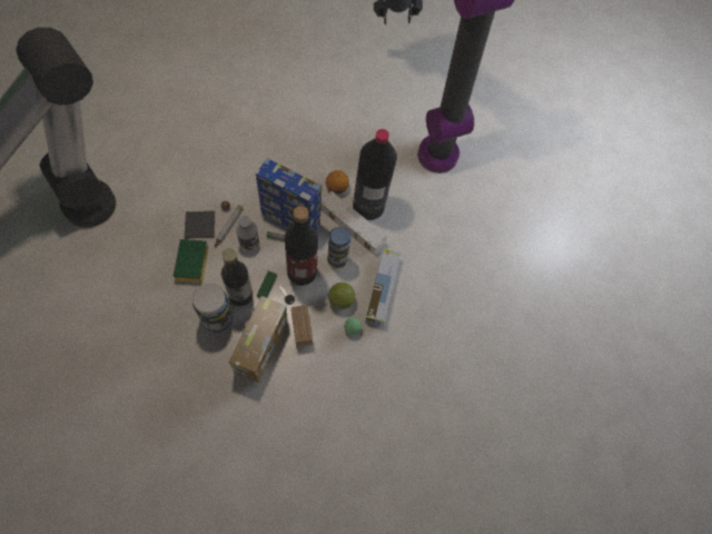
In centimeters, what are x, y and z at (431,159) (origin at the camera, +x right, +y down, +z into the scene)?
(20.8, -29.7, 155.8)

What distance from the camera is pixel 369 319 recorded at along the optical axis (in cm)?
136.1

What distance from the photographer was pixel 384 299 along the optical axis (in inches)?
54.05

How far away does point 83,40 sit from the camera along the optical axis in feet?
5.51

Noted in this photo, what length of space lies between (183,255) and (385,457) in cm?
68.0

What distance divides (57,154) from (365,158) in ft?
2.20

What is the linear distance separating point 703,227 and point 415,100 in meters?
0.89

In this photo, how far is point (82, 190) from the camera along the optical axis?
1315mm

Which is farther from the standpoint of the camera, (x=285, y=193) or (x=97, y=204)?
(x=97, y=204)

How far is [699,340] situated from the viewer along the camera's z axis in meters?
1.44

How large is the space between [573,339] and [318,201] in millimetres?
721

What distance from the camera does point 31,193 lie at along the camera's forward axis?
4.781 ft

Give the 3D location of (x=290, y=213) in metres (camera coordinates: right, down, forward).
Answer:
(-0.161, -0.134, 1.396)

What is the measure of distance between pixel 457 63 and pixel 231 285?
0.71 metres

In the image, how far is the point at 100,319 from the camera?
1.33m

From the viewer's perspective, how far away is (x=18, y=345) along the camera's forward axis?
1295 millimetres

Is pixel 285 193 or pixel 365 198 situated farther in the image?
pixel 365 198

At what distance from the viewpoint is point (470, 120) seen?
1435 mm

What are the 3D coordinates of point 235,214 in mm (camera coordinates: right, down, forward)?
(-313, -137, 1461)

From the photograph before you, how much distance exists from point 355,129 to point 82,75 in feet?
2.48
